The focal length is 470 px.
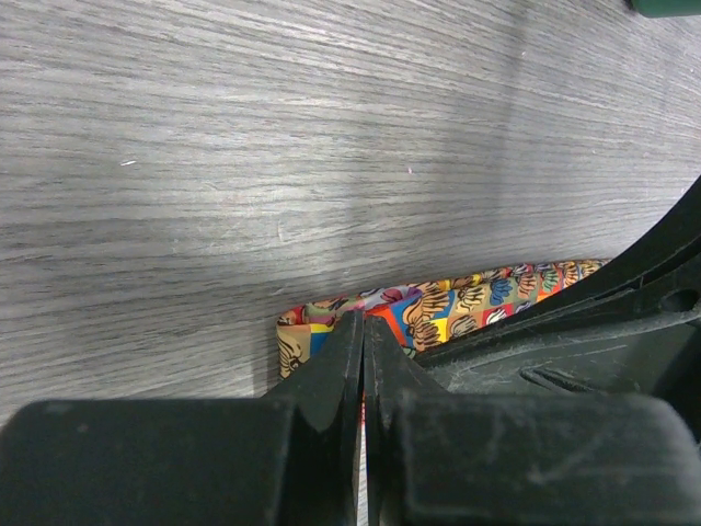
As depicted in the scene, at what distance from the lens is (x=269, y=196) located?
0.136 metres

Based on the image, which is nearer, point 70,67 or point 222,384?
point 70,67

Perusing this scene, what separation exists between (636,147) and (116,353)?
30.3 centimetres

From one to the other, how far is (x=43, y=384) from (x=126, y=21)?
0.276 feet

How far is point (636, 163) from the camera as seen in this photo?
11.44 inches

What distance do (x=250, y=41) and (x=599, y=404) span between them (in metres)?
0.120

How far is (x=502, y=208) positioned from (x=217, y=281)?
133 millimetres

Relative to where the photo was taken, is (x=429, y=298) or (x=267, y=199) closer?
(x=267, y=199)

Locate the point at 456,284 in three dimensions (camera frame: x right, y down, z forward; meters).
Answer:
(0.043, 0.009, 0.191)

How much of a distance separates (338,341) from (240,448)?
0.082 meters

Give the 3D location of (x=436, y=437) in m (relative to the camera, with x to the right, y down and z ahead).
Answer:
(0.006, 0.012, 0.032)

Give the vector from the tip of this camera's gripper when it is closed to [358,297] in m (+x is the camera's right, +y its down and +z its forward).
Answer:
(0.000, -0.007, 0.015)

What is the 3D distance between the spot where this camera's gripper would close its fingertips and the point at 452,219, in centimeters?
6.7

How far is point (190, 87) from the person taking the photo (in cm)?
11.6

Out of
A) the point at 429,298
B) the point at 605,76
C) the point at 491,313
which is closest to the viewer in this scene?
the point at 429,298

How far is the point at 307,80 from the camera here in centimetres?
13.5

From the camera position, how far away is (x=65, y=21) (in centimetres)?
9.8

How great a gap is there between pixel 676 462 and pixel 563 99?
0.225 m

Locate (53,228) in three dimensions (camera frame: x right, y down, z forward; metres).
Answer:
(-0.065, -0.008, 0.105)

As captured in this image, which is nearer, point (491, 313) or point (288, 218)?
point (288, 218)

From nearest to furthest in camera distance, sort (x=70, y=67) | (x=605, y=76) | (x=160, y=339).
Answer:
(x=70, y=67) → (x=160, y=339) → (x=605, y=76)

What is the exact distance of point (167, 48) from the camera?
0.111 metres

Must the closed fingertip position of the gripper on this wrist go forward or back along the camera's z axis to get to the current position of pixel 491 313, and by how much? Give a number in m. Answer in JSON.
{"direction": "forward", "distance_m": 0.056}

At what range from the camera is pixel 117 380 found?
122mm

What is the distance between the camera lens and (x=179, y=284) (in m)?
0.126

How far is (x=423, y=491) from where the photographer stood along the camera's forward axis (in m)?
0.031

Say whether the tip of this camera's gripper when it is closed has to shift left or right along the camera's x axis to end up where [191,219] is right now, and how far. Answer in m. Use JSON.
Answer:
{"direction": "left", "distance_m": 0.044}
